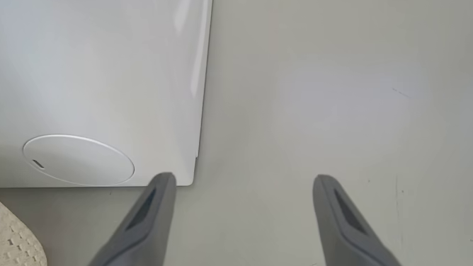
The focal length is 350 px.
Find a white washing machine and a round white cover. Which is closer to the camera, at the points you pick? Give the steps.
White washing machine: at (27, 14), depth ≈ 19.8 cm
Round white cover: at (78, 160), depth ≈ 33.8 cm
Compare the depths: 19.8 < 33.8
Answer: white washing machine
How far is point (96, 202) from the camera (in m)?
0.399
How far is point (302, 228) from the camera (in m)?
0.364
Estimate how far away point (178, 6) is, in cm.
29.8
